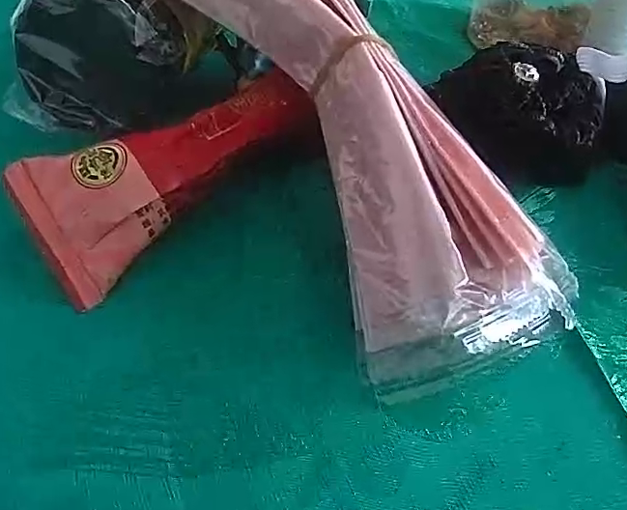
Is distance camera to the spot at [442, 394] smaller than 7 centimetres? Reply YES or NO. NO.
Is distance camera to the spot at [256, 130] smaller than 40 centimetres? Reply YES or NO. YES.
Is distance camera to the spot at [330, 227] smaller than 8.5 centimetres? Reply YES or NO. NO.
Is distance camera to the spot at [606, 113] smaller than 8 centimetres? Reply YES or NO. NO.
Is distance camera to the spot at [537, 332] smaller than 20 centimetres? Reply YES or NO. YES.
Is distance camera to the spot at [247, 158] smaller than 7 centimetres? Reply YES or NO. NO.
